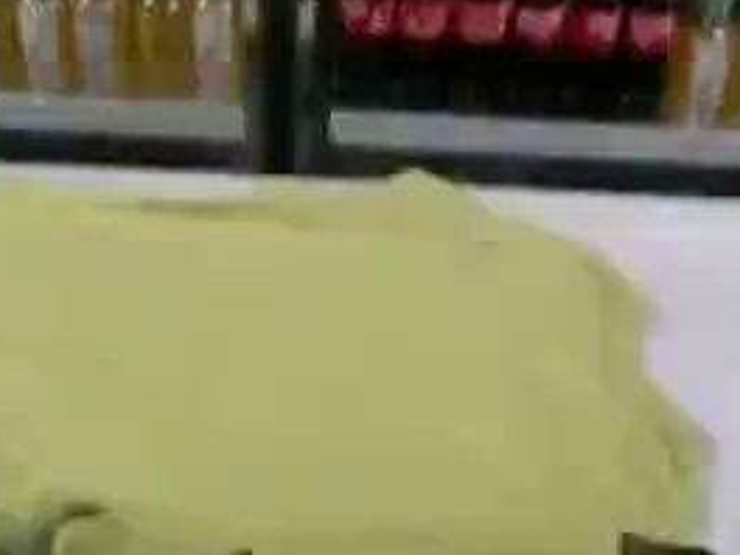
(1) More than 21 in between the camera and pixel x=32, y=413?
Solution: Nope
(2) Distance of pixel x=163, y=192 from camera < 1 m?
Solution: Yep
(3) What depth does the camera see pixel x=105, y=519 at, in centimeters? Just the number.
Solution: 31.0
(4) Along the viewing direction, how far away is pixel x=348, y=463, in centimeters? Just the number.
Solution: 34.6
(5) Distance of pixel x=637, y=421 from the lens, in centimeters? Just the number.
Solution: 37.5
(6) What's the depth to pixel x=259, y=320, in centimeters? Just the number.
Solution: 45.2
